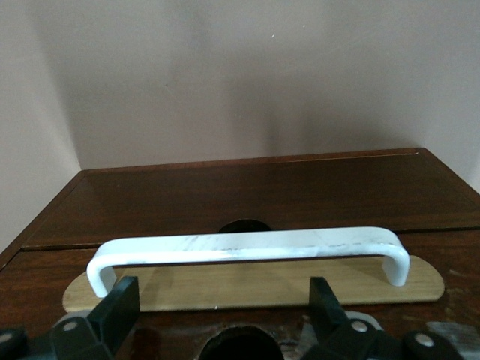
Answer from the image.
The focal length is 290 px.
Say whether the arm needs to shift left or right to align with the white handle. right
Say whether I should move up or down, in my camera's view, to point at the white handle. up
